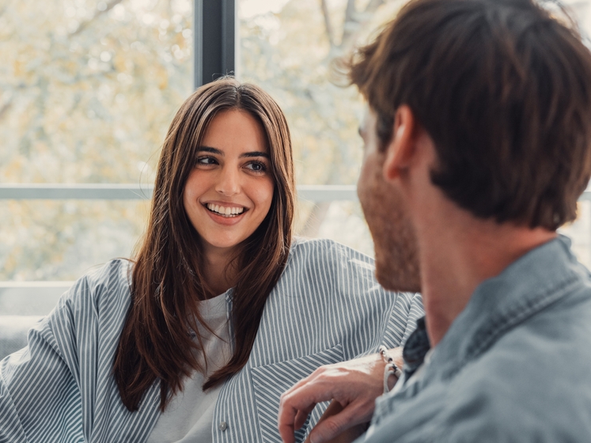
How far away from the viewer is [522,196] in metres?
0.59

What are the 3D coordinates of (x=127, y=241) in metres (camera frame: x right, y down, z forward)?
(-0.79, 0.09, 2.93)

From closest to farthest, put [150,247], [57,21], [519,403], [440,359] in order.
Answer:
1. [519,403]
2. [440,359]
3. [150,247]
4. [57,21]

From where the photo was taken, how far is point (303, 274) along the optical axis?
135 centimetres

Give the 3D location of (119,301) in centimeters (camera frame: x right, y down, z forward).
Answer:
(-38, 17, 134)

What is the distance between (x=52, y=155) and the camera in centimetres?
286

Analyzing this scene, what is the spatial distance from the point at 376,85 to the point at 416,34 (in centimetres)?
7

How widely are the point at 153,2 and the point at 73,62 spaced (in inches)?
17.8

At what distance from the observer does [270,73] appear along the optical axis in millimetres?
2920

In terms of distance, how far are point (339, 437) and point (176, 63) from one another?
7.30 ft

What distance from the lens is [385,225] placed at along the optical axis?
2.26ft

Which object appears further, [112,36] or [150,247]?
[112,36]

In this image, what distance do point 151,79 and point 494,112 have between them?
2.50 meters

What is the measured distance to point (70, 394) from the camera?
1.36m

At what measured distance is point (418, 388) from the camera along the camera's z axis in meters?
0.60

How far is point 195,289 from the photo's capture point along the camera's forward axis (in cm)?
137

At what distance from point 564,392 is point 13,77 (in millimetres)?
2874

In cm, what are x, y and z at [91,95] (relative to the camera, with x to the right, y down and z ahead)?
(-94, -58, 286)

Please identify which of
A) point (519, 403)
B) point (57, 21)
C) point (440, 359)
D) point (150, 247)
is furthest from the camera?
point (57, 21)

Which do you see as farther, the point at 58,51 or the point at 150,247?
the point at 58,51

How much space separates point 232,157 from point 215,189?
0.08 m

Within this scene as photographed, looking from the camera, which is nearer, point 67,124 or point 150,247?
point 150,247

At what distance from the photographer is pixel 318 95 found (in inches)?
122
